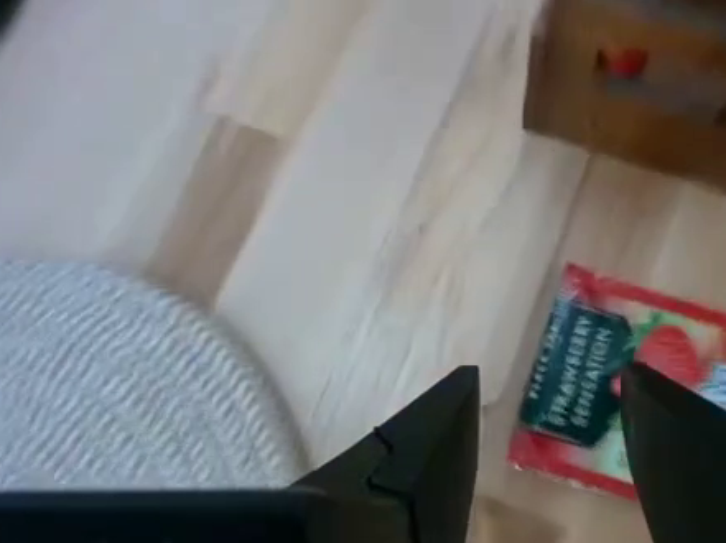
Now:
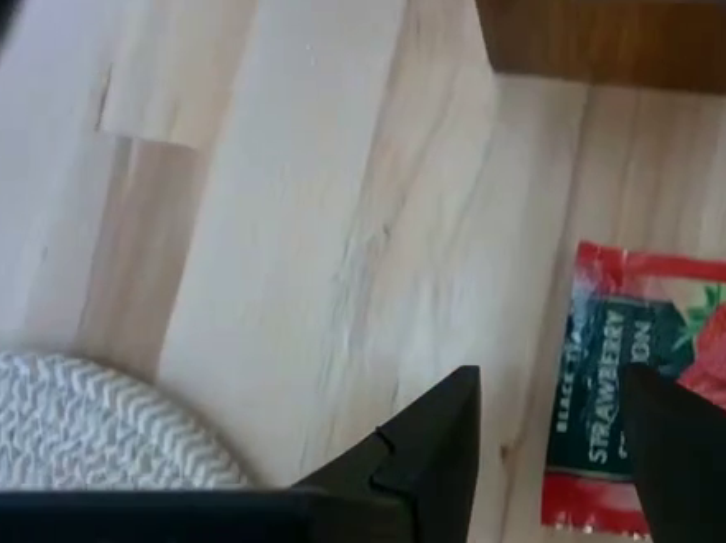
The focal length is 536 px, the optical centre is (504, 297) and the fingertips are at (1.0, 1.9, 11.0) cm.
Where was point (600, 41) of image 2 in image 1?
[604, 125]
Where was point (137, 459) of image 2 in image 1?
[188, 370]
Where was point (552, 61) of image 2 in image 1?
[568, 131]
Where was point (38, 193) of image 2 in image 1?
[140, 147]
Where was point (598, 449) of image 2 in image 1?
[558, 415]
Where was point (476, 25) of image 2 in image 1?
[520, 94]
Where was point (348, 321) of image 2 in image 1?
[378, 293]
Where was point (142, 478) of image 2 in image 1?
[190, 385]
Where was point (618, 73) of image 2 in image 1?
[612, 149]
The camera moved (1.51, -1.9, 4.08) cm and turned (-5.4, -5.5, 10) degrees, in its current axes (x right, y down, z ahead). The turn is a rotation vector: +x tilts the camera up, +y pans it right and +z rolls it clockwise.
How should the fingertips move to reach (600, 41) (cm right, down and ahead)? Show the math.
Same point in image 1: (604, 125)
Lens distortion: small
Without the rotation = (604, 125) rotated by (5.4, 5.5, -10) degrees = (625, 43)
Parallax in x = 625 − 600 = 25 px
Pixels from centre = 625 − 504 = 121 px
Depth = (focal length × move right − pixels from centre × move ahead) ÷ parallax = (536 × 1.51 − 121 × 4.08) ÷ 25 = (809.36 − 493.68) ÷ 25 = 315.68 ÷ 25 = 12.6 cm
Right of the camera = (x − centre x) × depth ÷ focal length = (600 − 504) × 12.6 ÷ 536 = 2.3 cm
Down from the camera = (y − centre y) × depth ÷ focal length = (41 − 297) × 12.6 ÷ 536 = -6.0 cm
Offset = (right, down, depth) − fingertips = (2.3, -6.0, 12.6) − (1.0, 1.9, 11.0) = (1.3, -7.9, 1.6) cm
Between the fingers? no
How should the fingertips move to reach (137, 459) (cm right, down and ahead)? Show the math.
Same point in image 1: (188, 370)
Lens distortion: small
Without the rotation = (188, 370) rotated by (5.4, 5.5, -10) degrees = (269, 363)
Parallax in x = 269 − 137 = 132 px
Pixels from centre = 269 − 504 = -235 px
Depth = (focal length × move right − pixels from centre × move ahead) ÷ parallax = (536 × 1.51 − (-235) × 4.08) ÷ 132 = (809.36 − (-958.8)) ÷ 132 = 1768.16 ÷ 132 = 13.4 cm
Right of the camera = (x − centre x) × depth ÷ focal length = (137 − 504) × 13.4 ÷ 536 = -9.2 cm
Down from the camera = (y − centre y) × depth ÷ focal length = (459 − 297) × 13.4 ÷ 536 = 4.1 cm
Offset = (right, down, depth) − fingertips = (-9.2, 4.1, 13.4) − (1.0, 1.9, 11.0) = (-10.2, 2.2, 2.4) cm
Between the fingers? no
